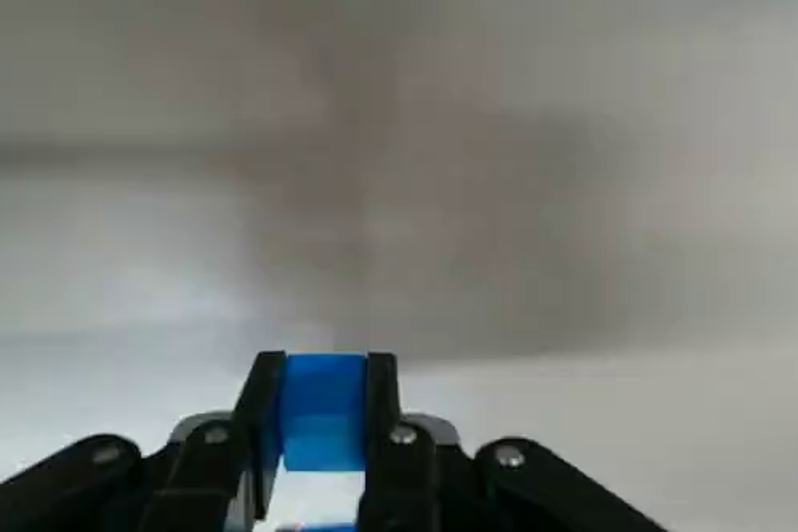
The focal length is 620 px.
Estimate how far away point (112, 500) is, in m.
0.099
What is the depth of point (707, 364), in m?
0.217
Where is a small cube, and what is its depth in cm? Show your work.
Location: (322, 407)
Edge pixels: (322, 354), (322, 471)
Size in the image = 471 - 354 = 117 px
Physical size ≈ 2.5 cm
Distance from the camera = focal length × physical size / size in the image = 620 × 2.5 / 117 = 13.2 cm
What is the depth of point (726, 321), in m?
0.208
